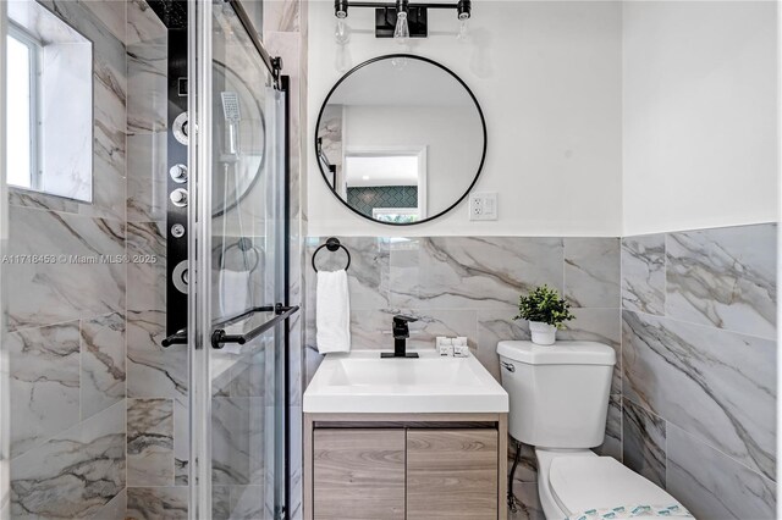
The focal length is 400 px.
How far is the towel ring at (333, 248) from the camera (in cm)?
168.8
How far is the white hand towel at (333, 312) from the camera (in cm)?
160.4
